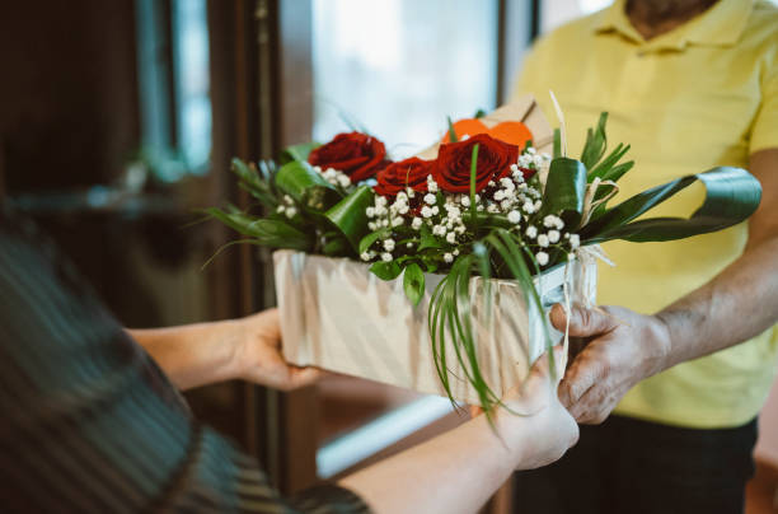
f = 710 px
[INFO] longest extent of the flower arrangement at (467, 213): 0.512m.
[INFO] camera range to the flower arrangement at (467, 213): 0.653m.
